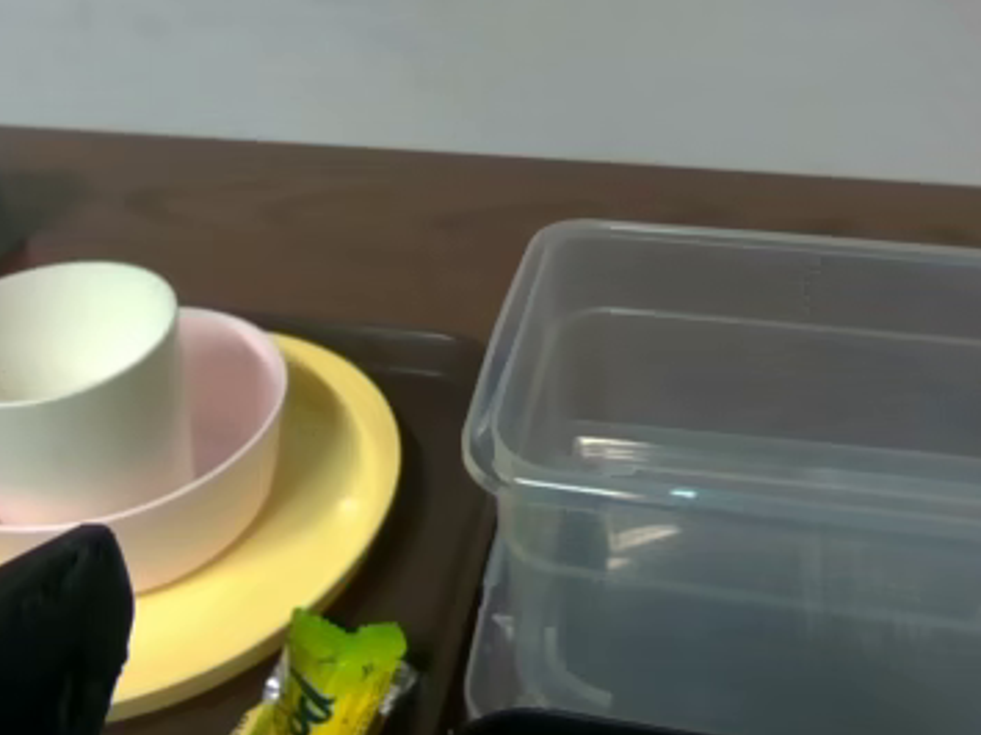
Lining up the fingers on the plate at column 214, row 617 means moving them 11.1cm left and 14.4cm down.
From the hand's current position, the white cup is to the left.
From the end effector fingertips to the pink bowl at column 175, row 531 it is 22.5cm.
